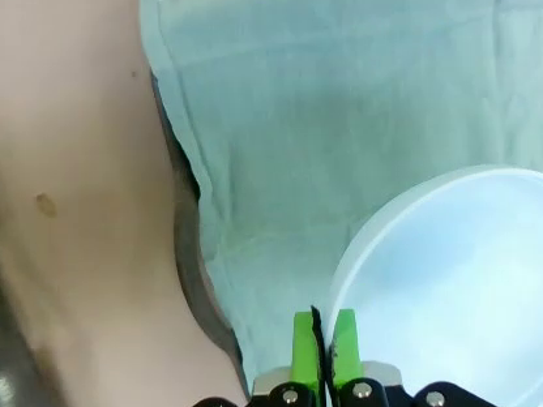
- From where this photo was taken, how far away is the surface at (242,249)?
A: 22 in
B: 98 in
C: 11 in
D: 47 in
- C
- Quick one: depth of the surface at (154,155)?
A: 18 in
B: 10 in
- B
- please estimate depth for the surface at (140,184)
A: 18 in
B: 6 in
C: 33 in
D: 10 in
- D
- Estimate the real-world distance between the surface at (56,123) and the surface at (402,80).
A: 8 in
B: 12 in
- A
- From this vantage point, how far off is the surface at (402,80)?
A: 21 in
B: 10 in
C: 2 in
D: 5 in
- B
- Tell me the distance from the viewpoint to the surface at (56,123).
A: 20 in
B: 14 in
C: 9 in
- C
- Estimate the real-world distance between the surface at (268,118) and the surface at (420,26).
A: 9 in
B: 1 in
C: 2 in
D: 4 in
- D
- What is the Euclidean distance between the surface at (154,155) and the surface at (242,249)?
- 3 in
